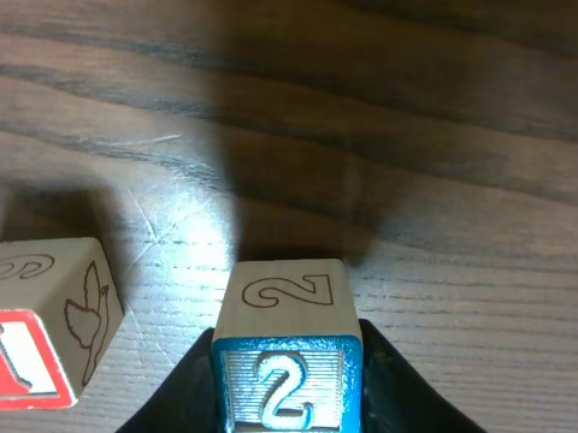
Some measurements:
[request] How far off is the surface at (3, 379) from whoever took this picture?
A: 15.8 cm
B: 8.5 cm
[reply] B: 8.5 cm
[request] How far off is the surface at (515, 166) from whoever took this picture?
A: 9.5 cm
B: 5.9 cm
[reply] A: 9.5 cm
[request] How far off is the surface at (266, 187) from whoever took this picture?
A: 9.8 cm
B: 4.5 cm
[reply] A: 9.8 cm
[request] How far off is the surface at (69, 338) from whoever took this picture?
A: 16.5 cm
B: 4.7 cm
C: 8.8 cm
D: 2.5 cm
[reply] C: 8.8 cm
